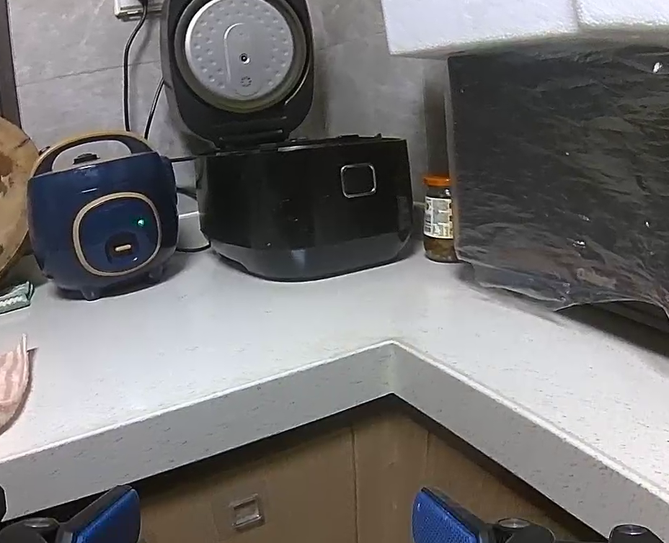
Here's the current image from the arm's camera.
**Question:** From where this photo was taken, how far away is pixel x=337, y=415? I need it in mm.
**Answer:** Approximately 495 millimeters

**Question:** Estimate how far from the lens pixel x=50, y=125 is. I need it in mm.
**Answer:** Approximately 818 millimeters

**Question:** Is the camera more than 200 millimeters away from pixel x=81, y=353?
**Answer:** Yes

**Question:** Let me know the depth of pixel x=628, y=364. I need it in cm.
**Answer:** Approximately 42 centimeters

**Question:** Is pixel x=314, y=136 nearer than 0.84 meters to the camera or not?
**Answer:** No

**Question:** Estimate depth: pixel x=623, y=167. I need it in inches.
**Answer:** Approximately 16 inches

